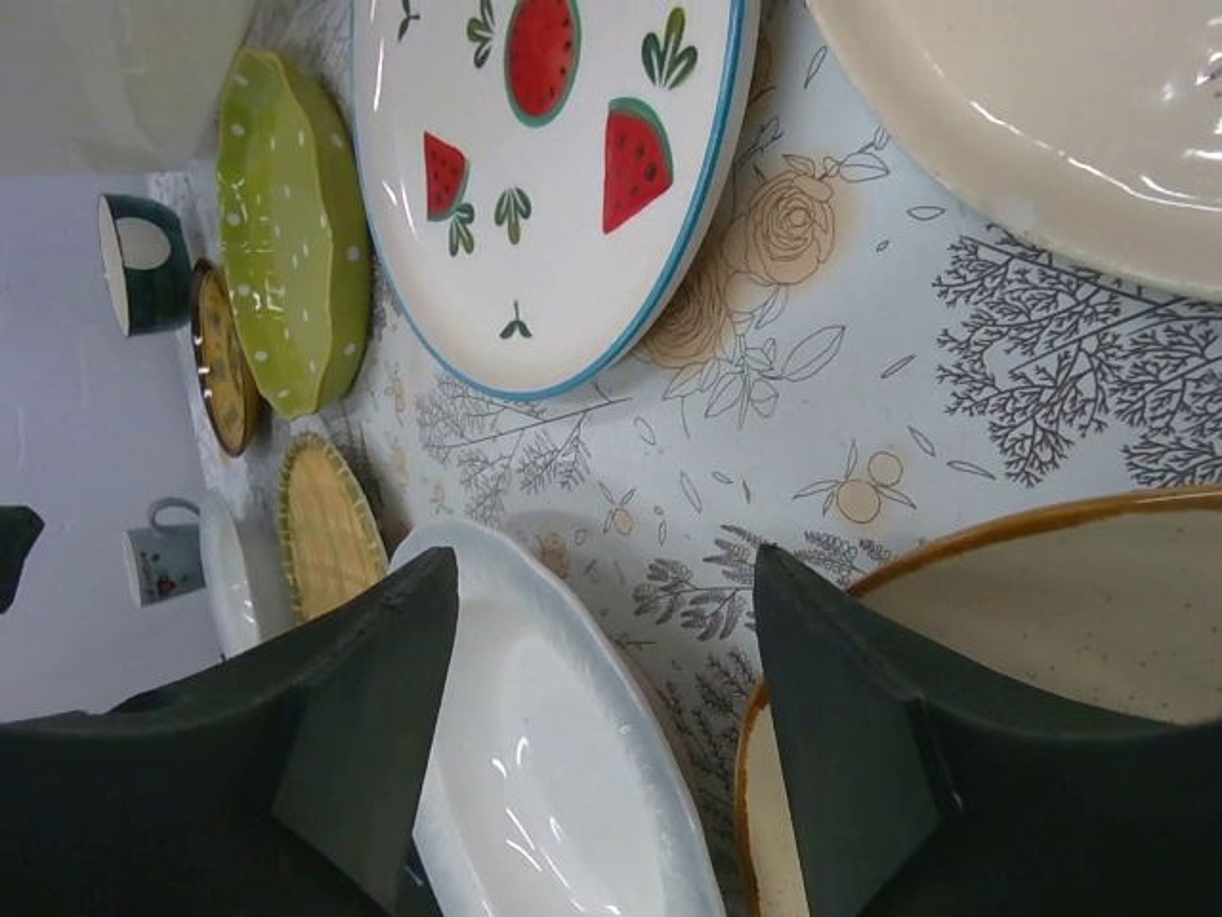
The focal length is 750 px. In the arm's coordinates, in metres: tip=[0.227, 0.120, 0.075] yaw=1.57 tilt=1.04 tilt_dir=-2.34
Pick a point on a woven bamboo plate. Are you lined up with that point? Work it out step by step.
Woven bamboo plate: pixel (333, 545)
Spot straight below the gripper: (804, 506)
Error right in the picture ≈ -0.331 m
Error up in the picture ≈ -0.096 m
Picture right, in the arm's axes = (cos(yaw), sin(yaw)) = (cos(1.57), sin(1.57)) = (0.001, 1.000)
Picture up, in the arm's axes = (-sin(yaw), cos(yaw)) = (-1.000, 0.001)
Move = error right · picture right + error up · picture up = -0.331 · (0.001, 1.000) + (-0.096) · (-1.000, 0.001) = (0.096, -0.331) m
New position = tip + move = (0.227, 0.120) + (0.096, -0.331) = (0.323, -0.211) m
Distance to move = √(0.096² + (-0.331)²) = 0.345 m
Lined up (within 0.02 m)? 0.345 ≥ 0.02, so no
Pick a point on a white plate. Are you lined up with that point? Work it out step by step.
White plate: pixel (558, 810)
Spot straight below the gripper: (804, 506)
Error right in the picture ≈ -0.102 m
Error up in the picture ≈ -0.146 m
Picture right, in the arm's axes = (cos(yaw), sin(yaw)) = (cos(1.57), sin(1.57)) = (0.001, 1.000)
Picture up, in the arm's axes = (-sin(yaw), cos(yaw)) = (-1.000, 0.001)
Move = error right · picture right + error up · picture up = -0.102 · (0.001, 1.000) + (-0.146) · (-1.000, 0.001) = (0.146, -0.102) m
New position = tip + move = (0.227, 0.120) + (0.146, -0.102) = (0.373, 0.018) m
Distance to move = √(0.146² + (-0.102)²) = 0.178 m
Lined up (within 0.02 m)? 0.178 ≥ 0.02, so no
